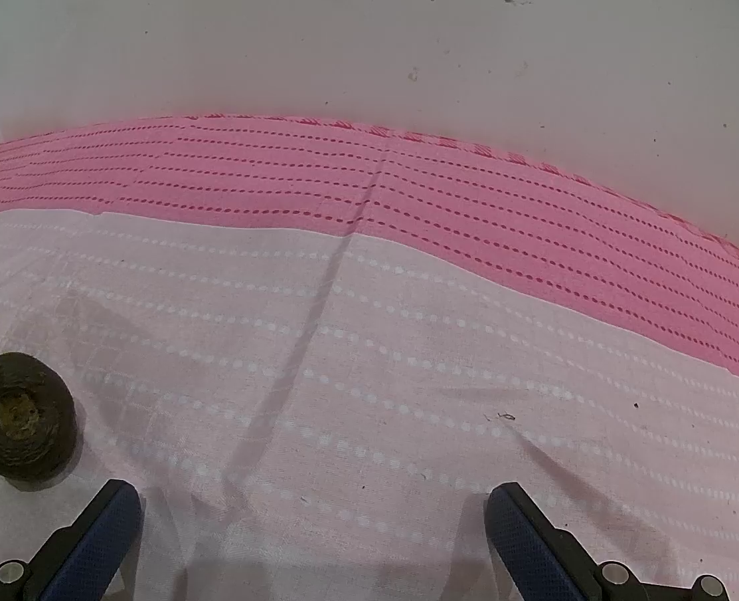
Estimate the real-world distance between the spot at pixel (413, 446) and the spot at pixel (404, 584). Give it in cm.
The spot at pixel (413, 446) and the spot at pixel (404, 584) sit about 4 cm from each other.
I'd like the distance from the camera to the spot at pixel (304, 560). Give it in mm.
The spot at pixel (304, 560) has a depth from the camera of 92 mm.
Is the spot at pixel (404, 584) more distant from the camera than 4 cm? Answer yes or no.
Yes
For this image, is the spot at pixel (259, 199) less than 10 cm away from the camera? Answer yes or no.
No
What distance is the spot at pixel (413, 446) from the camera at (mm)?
The distance from the camera to the spot at pixel (413, 446) is 121 mm.
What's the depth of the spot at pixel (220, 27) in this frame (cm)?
The spot at pixel (220, 27) sits 25 cm from the camera.
